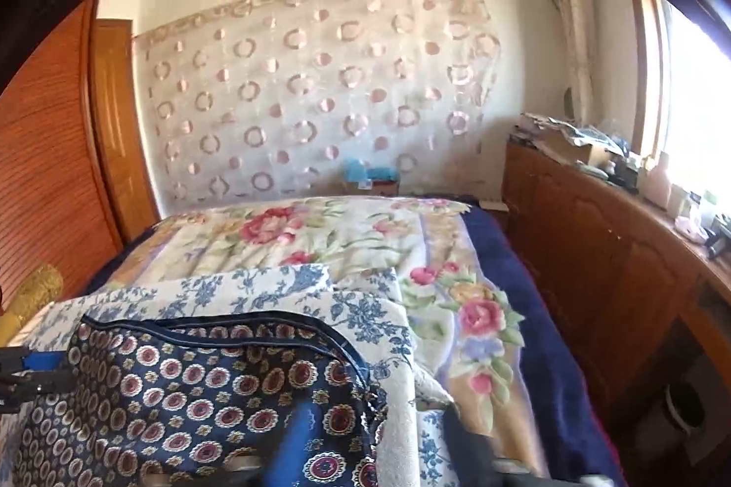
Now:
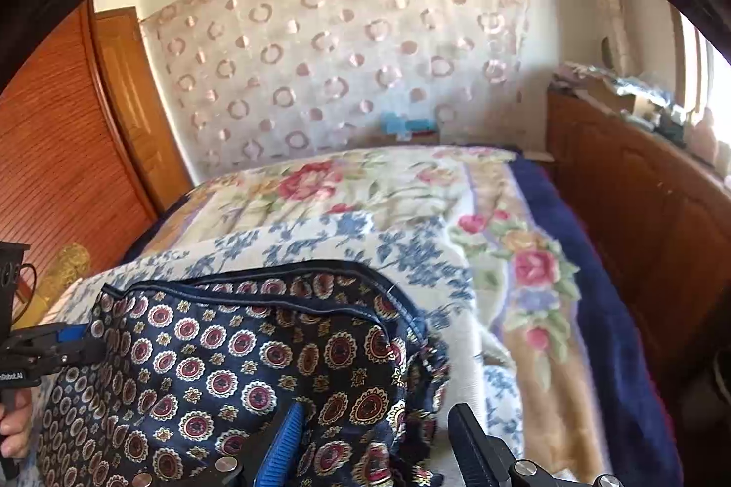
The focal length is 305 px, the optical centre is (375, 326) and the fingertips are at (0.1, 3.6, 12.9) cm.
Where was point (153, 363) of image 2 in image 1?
[143, 397]
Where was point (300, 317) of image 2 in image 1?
[266, 351]
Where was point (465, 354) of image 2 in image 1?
[401, 400]
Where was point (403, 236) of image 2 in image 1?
[354, 296]
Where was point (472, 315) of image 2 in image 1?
[412, 366]
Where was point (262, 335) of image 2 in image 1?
[235, 371]
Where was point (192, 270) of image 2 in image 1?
[165, 312]
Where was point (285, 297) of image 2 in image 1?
[253, 338]
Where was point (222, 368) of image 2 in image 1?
[200, 398]
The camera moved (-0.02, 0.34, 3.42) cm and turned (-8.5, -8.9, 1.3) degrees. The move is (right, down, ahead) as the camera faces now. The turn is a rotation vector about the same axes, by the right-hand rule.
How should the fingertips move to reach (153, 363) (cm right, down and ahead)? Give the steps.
Same point in image 1: (143, 397)
Lens distortion: too large to triangulate
Depth by eye ≈ 14.5 cm
Right of the camera ≈ -13.2 cm
Down from the camera ≈ 2.2 cm
From the fingertips = (right, down, depth) − fingertips = (-13.2, 2.2, 14.5) − (0.1, 3.6, 12.9) = (-13.3, -1.4, 1.6) cm
Would closing now pinch that exact spot? no
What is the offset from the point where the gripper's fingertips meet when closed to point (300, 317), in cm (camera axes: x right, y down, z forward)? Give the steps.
Same point in image 1: (266, 351)
Lens distortion: too large to triangulate
Depth by eye ≈ 15.3 cm
Right of the camera = (x − centre x) × depth ÷ focal length = (300 − 375) × 15.3 ÷ 305 = -3.8 cm
Down from the camera = (y − centre y) × depth ÷ focal length = (317 − 326) × 15.3 ÷ 305 = -0.5 cm
From the fingertips = (right, down, depth) − fingertips = (-3.8, -0.5, 15.3) − (0.1, 3.6, 12.9) = (-3.9, -4.1, 2.4) cm
Would closing now pinch that exact spot? no
